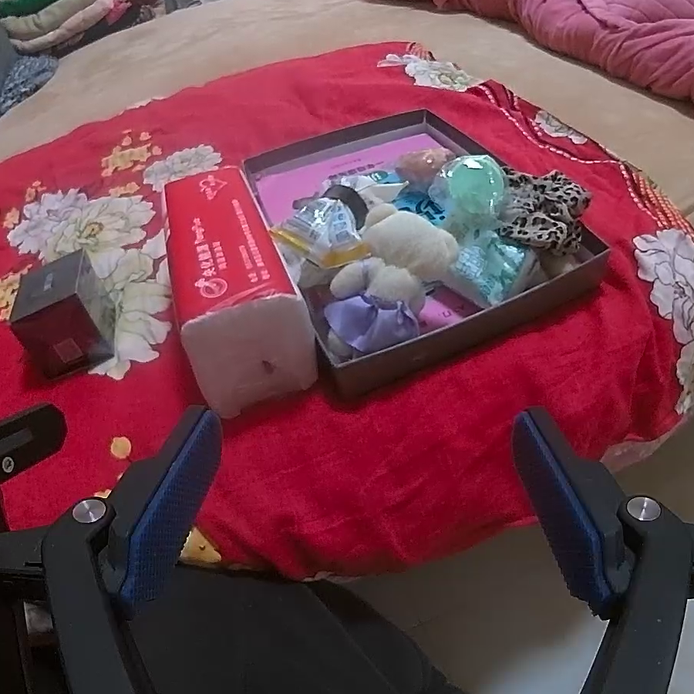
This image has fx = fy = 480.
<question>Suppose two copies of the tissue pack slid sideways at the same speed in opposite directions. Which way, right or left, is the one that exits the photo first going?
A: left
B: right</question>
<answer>A</answer>
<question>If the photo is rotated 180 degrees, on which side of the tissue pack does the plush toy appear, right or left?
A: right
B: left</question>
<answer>B</answer>
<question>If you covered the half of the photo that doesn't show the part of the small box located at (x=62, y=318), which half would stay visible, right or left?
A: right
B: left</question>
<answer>B</answer>
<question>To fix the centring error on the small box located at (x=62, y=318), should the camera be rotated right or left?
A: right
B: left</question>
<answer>B</answer>
